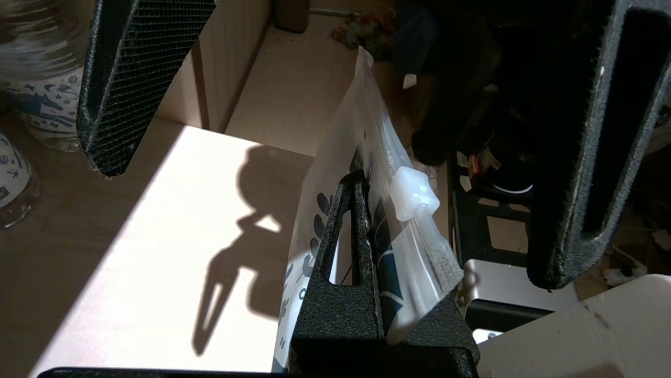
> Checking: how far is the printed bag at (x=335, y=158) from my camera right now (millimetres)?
Approx. 153 millimetres.
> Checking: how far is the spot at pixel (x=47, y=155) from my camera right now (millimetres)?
Approx. 289 millimetres.
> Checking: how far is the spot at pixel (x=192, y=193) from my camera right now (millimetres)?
Approx. 297 millimetres.
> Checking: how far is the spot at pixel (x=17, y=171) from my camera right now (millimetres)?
Approx. 236 millimetres.
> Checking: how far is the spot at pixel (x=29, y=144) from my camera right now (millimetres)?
Approx. 290 millimetres.
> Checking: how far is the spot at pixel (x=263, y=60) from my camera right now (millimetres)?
Approx. 1640 millimetres.
